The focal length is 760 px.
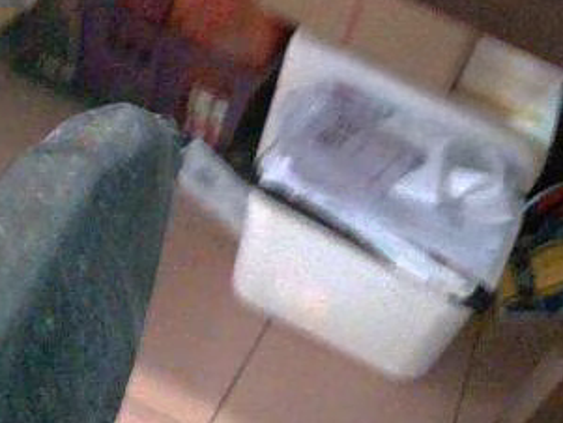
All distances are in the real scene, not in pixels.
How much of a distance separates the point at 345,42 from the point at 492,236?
13.68 inches

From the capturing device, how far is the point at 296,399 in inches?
39.41

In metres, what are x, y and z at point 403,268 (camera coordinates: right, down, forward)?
(0.141, 0.064, 0.876)

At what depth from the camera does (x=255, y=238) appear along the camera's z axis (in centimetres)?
98.0

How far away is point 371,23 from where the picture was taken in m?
1.005

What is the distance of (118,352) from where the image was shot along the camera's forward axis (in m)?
0.085

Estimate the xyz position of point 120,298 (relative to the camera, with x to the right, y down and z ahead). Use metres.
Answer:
(-0.016, 0.009, 0.084)

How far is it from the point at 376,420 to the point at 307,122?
15.39 inches

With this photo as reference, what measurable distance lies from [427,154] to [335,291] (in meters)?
0.206

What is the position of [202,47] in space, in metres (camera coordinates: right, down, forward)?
(-0.115, -0.246, 1.143)

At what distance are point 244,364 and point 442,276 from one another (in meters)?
0.302

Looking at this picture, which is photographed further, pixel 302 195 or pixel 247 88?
pixel 247 88

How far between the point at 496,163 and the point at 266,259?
0.323m

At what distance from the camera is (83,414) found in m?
0.077

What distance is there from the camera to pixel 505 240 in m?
0.890

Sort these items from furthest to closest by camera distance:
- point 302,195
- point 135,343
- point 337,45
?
point 337,45 → point 302,195 → point 135,343

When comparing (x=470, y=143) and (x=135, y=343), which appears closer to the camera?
(x=135, y=343)

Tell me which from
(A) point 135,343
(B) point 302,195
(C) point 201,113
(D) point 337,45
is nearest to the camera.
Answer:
(A) point 135,343

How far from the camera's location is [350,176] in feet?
2.989

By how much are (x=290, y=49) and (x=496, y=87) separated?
0.967 feet

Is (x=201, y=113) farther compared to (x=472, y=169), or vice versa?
(x=201, y=113)

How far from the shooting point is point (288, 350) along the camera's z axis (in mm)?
1045

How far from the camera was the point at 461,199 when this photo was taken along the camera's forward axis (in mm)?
901
